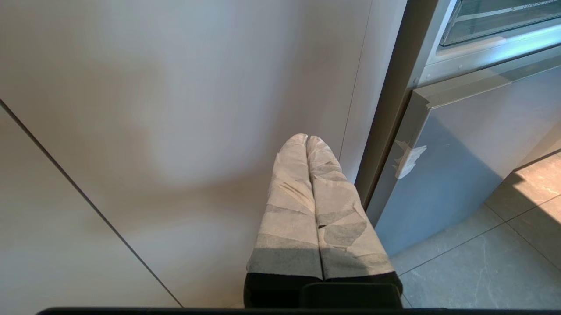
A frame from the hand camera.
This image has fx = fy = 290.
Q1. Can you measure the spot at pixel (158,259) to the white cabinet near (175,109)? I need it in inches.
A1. 15.2

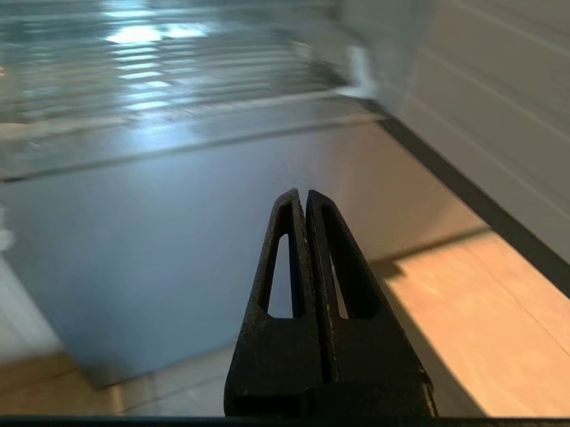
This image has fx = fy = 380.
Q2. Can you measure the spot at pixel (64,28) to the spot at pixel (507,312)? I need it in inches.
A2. 57.3

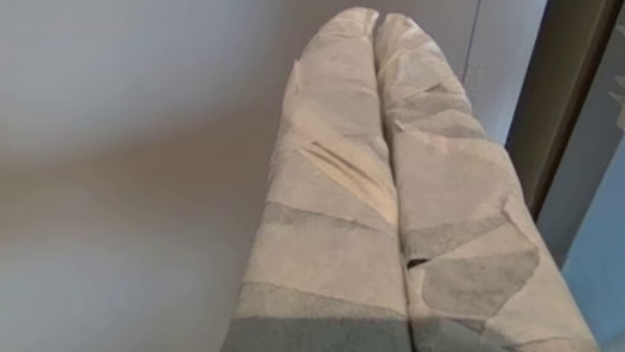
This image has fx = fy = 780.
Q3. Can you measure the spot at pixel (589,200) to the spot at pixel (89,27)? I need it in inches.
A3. 19.4

